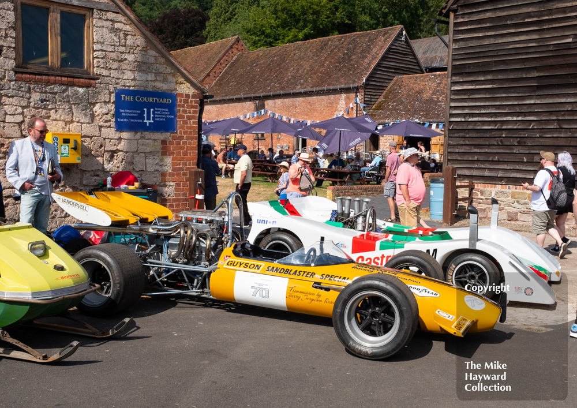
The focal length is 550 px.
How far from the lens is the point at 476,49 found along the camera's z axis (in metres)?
13.9

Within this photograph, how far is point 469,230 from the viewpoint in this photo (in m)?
6.46

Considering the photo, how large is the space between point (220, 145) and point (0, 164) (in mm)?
32409

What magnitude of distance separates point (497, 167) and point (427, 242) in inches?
315

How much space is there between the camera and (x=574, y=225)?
12.2 m

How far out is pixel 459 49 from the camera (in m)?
14.3

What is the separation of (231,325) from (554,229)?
240 inches

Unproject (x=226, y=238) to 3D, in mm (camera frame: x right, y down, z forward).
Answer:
(-710, 396, 6324)

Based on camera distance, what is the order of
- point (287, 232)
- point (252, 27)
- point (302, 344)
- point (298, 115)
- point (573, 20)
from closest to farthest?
point (302, 344) < point (287, 232) < point (573, 20) < point (298, 115) < point (252, 27)

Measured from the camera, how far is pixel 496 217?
23.7 ft

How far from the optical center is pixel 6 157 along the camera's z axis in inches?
357

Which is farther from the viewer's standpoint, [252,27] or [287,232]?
[252,27]

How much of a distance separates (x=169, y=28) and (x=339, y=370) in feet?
205

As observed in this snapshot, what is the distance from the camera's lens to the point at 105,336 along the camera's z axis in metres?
5.04

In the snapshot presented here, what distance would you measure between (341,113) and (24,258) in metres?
28.7

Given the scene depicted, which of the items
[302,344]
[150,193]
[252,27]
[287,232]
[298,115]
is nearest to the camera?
[302,344]

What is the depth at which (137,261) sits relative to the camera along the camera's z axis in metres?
5.75

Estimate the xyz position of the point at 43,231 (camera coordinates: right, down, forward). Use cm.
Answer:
(-326, 36, 736)

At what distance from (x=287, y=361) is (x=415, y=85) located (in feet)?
95.3

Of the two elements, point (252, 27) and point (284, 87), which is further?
point (252, 27)

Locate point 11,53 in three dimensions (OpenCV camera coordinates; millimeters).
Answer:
(-4508, -2454, 9008)

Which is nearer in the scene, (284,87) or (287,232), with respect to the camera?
(287,232)

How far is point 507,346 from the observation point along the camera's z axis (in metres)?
5.12
